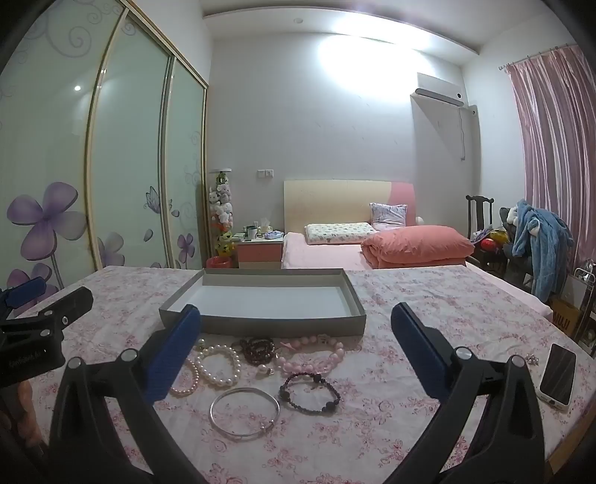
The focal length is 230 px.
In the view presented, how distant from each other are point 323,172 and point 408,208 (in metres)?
1.032

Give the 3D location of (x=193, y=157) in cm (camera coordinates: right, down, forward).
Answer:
(-104.1, -86.1, 203.1)

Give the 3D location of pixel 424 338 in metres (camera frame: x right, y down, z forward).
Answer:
(0.049, 0.037, 0.073)

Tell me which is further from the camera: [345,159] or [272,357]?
[345,159]

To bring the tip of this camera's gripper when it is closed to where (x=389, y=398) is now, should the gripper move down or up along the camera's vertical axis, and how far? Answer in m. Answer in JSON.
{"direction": "down", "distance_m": 0.130}

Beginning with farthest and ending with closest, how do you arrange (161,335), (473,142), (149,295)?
(473,142) > (149,295) > (161,335)

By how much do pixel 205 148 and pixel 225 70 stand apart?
1.041m

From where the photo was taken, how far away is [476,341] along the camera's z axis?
244 mm

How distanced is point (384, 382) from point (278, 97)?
2.662m

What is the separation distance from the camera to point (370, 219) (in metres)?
2.383

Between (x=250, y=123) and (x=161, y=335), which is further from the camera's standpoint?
(x=250, y=123)

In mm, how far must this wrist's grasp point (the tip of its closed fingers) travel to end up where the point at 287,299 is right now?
312

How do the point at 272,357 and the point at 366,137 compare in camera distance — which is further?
the point at 366,137

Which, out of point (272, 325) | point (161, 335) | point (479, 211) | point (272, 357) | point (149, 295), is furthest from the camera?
point (479, 211)

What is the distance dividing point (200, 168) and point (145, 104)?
1.110 metres

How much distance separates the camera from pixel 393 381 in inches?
8.38

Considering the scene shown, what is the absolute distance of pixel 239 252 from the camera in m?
2.188

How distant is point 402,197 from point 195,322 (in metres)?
2.622

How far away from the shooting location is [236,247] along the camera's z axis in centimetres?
228.9

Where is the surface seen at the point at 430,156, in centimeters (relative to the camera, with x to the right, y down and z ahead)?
(164.0, -106.2, 232.4)

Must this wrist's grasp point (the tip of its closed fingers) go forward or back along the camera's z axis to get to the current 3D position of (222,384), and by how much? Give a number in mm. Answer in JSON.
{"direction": "forward", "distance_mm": 84}

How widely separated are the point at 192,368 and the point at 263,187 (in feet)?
7.503

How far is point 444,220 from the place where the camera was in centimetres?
247.9

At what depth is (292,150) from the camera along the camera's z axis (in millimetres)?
2309

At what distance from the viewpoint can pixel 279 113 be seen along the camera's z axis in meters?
2.214

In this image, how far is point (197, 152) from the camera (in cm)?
210.4

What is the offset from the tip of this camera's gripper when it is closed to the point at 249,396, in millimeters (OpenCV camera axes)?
(-53, 130, 75)
